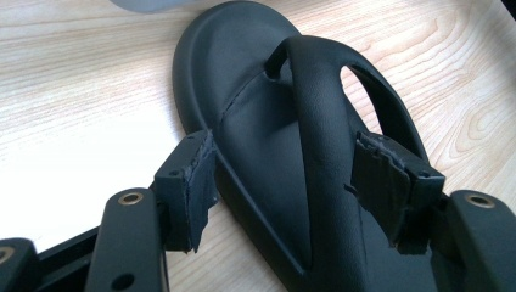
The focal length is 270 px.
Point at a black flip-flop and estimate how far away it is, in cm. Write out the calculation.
Position in the image: (273, 106)
Edge pixels: (226, 203), (403, 105)
Size in the image = sqrt((403 - 226)^2 + (203 - 105)^2) = 202 px
True size: about 11.8 cm
Distance from the camera = focal length * true size / size in the image = 270 * 11.8 / 202 = 15.8 cm
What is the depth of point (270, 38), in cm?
18.5
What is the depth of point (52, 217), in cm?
12.5
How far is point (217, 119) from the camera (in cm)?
15.2
